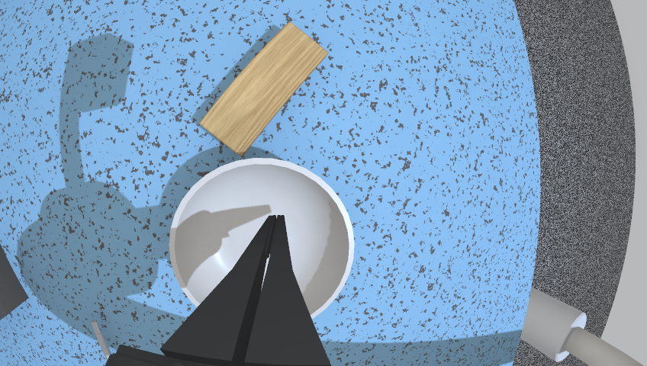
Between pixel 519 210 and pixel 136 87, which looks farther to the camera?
pixel 519 210

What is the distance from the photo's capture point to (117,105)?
136 mm

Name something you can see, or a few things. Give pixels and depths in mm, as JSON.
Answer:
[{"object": "block", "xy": [263, 88], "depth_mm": 141}, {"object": "bowl", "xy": [240, 213], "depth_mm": 157}]

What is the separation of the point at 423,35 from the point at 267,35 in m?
0.109

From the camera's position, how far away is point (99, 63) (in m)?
0.128

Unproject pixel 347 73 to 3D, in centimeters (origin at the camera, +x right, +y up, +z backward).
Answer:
(1.5, 6.8, -16.7)

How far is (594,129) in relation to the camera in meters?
1.603

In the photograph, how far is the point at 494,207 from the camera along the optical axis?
0.209 m

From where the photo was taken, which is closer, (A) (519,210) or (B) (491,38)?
(B) (491,38)

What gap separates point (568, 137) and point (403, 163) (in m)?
2.150

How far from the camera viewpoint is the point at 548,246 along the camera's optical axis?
5.004 feet

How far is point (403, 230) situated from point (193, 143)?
0.146 metres

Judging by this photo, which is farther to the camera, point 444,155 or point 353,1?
point 444,155

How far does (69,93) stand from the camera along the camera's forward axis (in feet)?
0.408

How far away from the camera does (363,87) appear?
0.171m

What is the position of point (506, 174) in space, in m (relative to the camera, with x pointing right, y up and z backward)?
(0.158, 0.008, -0.209)

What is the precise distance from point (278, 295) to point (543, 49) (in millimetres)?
2153

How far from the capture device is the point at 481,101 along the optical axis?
0.195 m
